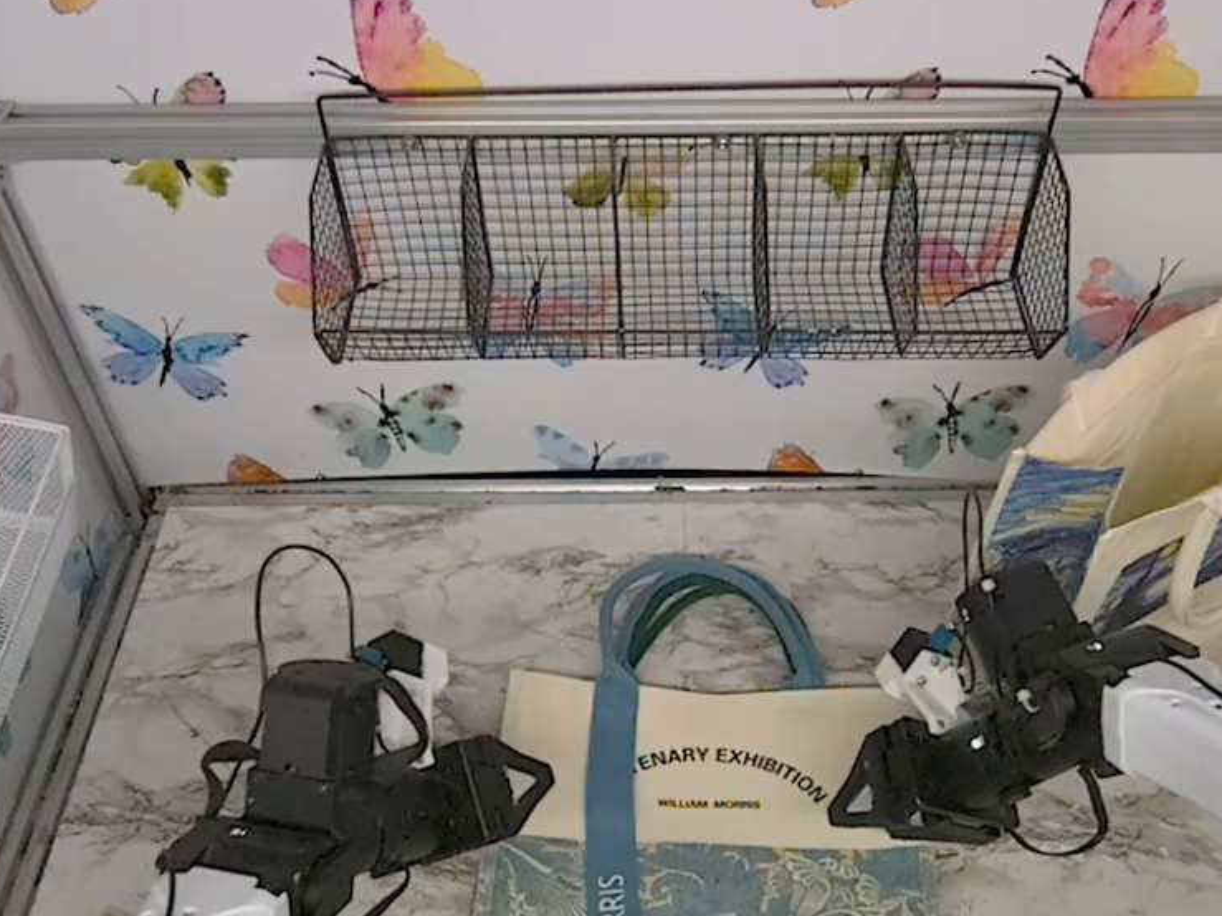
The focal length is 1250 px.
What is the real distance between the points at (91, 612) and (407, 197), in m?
0.533
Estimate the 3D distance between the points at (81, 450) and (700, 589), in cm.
60.3
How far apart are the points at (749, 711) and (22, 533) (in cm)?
56.0
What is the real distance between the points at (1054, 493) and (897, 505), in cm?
34.4
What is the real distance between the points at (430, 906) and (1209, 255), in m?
0.858
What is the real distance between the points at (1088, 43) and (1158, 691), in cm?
55.9
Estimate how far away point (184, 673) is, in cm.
110.1
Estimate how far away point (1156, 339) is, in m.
0.951
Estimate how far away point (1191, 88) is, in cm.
96.6
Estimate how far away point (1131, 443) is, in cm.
98.4
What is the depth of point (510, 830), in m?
0.776
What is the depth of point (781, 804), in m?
0.995
